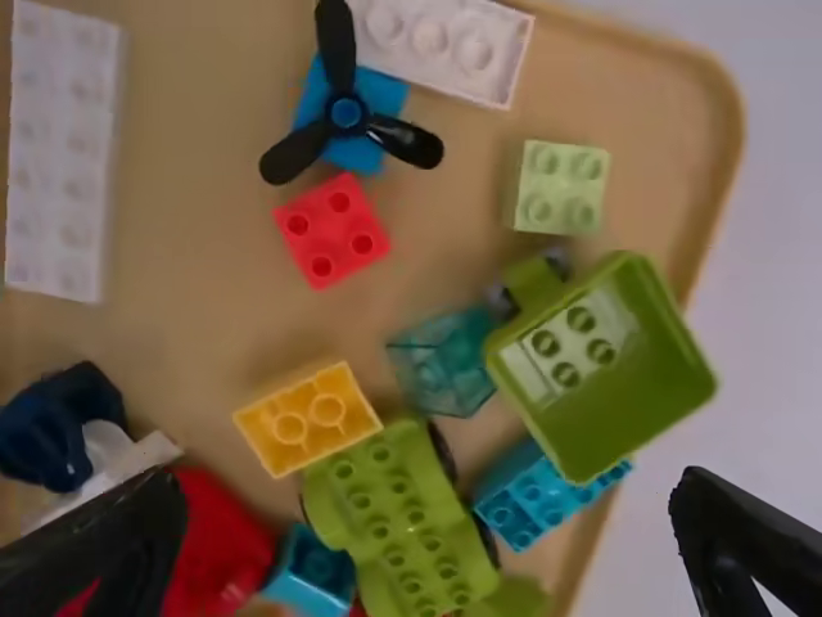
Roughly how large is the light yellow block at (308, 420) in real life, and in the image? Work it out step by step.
True span ≈ 4.6 cm
Endpoints: (253, 448), (361, 394)
Span in the image = √((361 − 253)² + (448 − 394)²) = 121 px
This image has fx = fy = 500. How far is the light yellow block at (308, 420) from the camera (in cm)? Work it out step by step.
Depth = focal length × true span / span in the image = 500 × 4.6 / 121 = 19.0 cm
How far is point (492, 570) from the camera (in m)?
0.211
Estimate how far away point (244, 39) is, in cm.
17.7
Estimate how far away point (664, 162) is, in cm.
19.8
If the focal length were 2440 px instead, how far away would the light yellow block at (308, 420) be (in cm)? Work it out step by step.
Depth = focal length × true span / span in the image = 2440 × 4.6 / 121 = 92.8 cm
